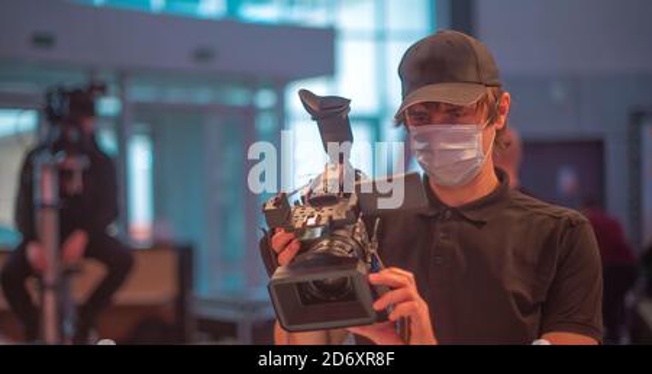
(1) Would a 0.2 metres slot accommodate the black polo shirt widthwise?
Solution: no
(2) Would a 0.06 metres slot accommodate the white face mask widthwise?
Solution: no
(3) Would a 0.4 metres slot accommodate the black baseball cap widthwise?
Solution: yes
(4) What's the depth of the man at <473, 225> in this frame? A rough figure will do.
Solution: 2.4 metres
